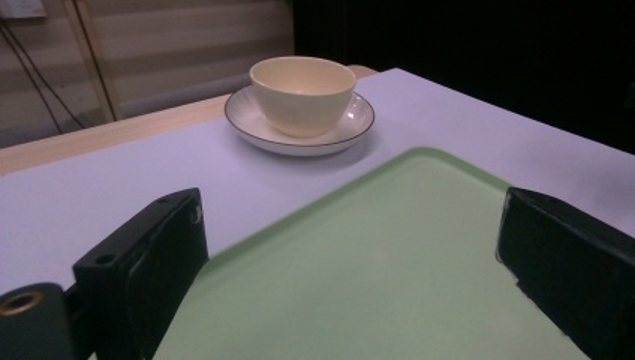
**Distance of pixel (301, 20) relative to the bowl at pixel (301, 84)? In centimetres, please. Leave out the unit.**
115.4

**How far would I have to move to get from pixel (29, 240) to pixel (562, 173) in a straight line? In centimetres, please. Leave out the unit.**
52.4

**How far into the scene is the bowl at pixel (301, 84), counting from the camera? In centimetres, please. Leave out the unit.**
41.5

